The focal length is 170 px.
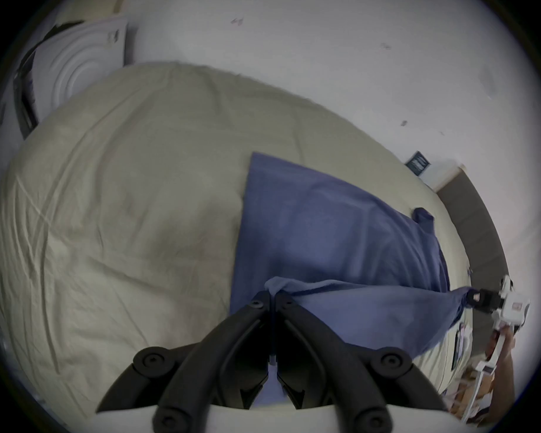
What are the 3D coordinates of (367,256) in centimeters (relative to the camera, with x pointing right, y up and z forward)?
(14.8, -6.1, 22.4)

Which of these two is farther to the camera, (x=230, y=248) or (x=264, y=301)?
(x=230, y=248)

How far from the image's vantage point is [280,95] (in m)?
0.51

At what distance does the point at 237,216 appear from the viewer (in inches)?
7.66

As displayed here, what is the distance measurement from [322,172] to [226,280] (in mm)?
256

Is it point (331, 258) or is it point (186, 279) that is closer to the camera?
point (186, 279)

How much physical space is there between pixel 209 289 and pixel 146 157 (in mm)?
199

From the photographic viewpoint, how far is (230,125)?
0.29 m

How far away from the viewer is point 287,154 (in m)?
0.30

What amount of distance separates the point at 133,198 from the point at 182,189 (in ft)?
0.21

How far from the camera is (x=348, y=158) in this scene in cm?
39.6

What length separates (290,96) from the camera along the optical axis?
543mm

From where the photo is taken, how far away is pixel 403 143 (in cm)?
72.9

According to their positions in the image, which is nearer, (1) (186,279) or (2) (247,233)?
(1) (186,279)

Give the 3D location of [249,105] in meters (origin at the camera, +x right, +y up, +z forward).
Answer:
(-0.054, 0.287, 0.369)

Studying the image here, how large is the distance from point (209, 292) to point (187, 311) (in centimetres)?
2.8

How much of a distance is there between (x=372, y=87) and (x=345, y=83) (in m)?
0.14

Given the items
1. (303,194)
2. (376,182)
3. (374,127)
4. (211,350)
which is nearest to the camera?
(211,350)

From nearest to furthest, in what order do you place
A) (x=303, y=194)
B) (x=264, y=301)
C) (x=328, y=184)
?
(x=264, y=301) → (x=303, y=194) → (x=328, y=184)

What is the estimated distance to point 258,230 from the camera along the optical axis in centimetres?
19.3

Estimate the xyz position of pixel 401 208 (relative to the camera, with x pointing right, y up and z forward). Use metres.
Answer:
(0.371, 0.026, 0.383)

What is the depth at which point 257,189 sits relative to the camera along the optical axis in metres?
0.22

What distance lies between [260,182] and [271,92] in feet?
1.60
